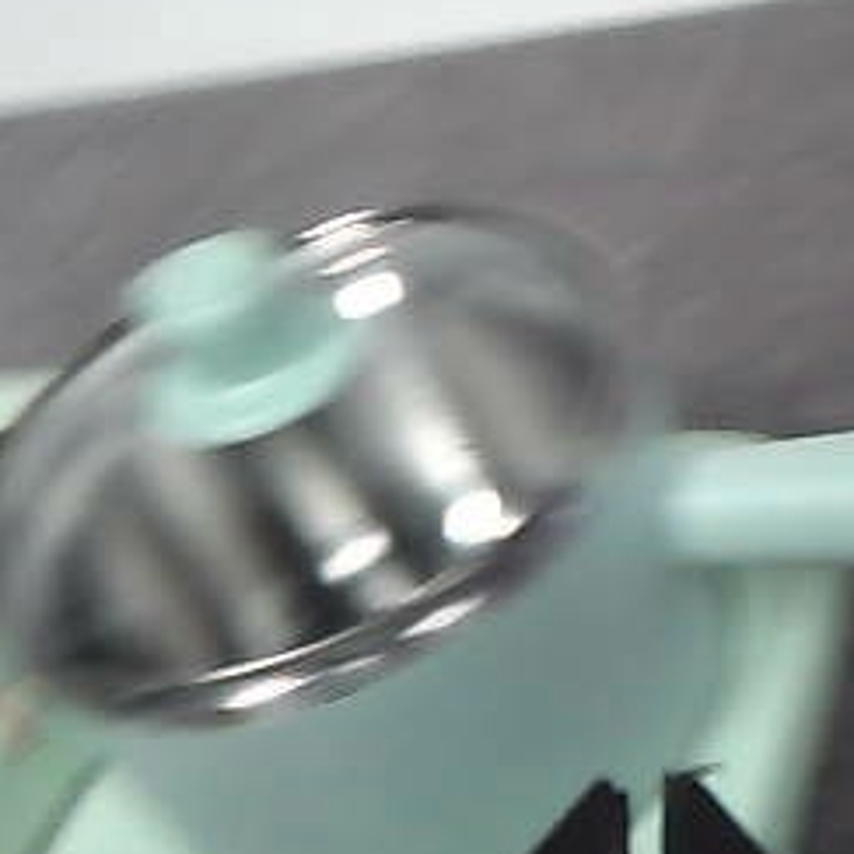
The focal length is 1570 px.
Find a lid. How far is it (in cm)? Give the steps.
Location: (334, 432)
Opposite edges: (2, 629), (596, 266)
Apparent span = sqrt((596 - 2)^2 + (629 - 266)^2) = 696 px
Physical span ≈ 14.9 cm
Distance = focal length * physical span / apparent span = 1570 * 14.9 / 696 = 33.6 cm
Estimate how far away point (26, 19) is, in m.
0.907
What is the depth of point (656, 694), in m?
0.347
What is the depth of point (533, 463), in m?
0.322
